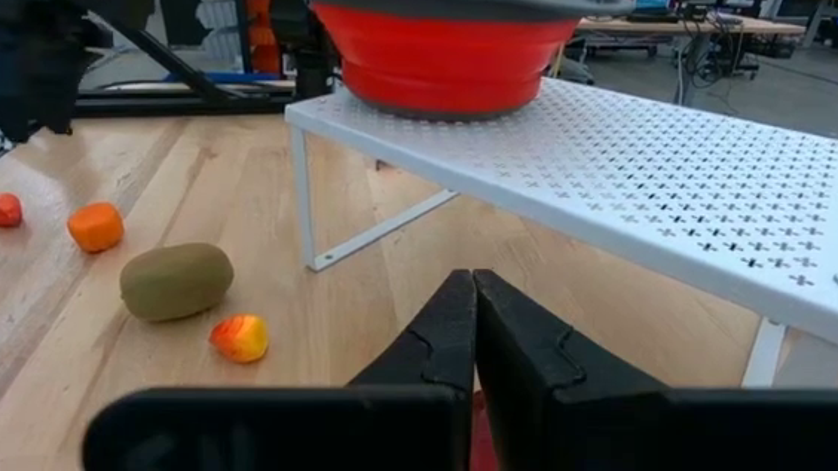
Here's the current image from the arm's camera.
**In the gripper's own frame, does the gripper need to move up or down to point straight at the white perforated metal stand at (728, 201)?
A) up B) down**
B)

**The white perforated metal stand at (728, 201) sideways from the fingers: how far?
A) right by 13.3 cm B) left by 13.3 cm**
A)

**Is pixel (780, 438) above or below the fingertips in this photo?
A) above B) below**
B)

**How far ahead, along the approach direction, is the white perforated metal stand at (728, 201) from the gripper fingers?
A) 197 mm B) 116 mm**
B)

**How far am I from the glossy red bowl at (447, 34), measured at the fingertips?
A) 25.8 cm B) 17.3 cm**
B)

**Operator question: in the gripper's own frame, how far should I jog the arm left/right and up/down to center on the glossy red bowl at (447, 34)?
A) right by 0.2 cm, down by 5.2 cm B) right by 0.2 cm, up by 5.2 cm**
B)

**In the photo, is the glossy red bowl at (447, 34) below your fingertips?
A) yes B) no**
B)

